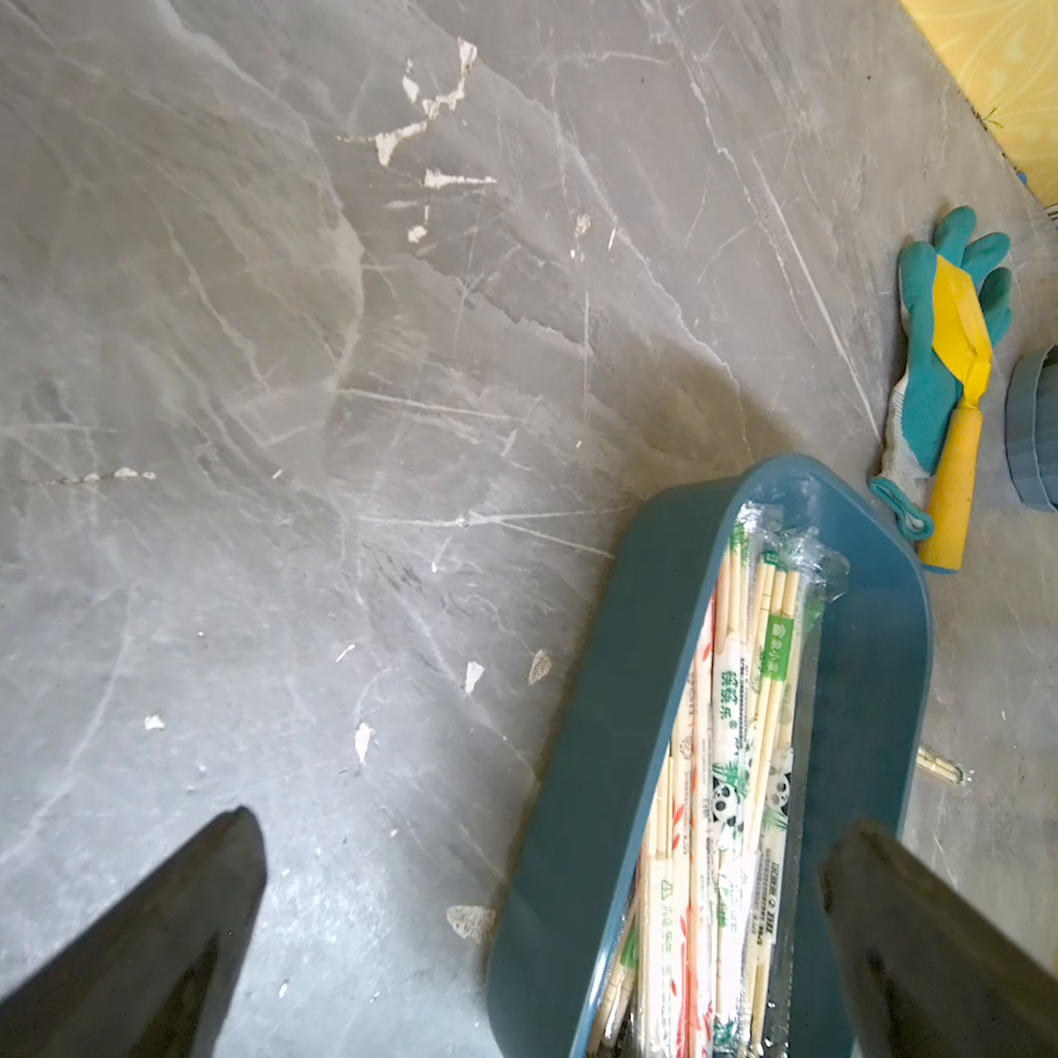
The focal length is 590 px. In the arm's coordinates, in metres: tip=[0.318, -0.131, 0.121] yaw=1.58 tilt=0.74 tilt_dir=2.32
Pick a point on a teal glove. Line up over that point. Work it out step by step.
Teal glove: at (929, 391)
Where the gripper would land: (332, 688)
Offset right in the image ≈ 0.370 m
Offset up in the image ≈ 0.128 m
Image right, in the arm's axes = (cos(yaw), sin(yaw)) = (cos(1.58), sin(1.58)) = (-0.009, 1.000)
Image up, in the arm's axes = (-sin(yaw), cos(yaw)) = (-1.000, -0.009)
Move = offset right × image right + offset up × image up = 0.370 × (-0.009, 1.000) + 0.128 × (-1.000, -0.009) = (-0.131, 0.369) m
Target = tip + move = (0.318, -0.131) + (-0.131, 0.369) = (0.187, 0.238) m
Length of the move = √((-0.131)² + 0.369²) = 0.392 m
Lined up already (within 0.02 m)? 0.392 ≥ 0.02, so no
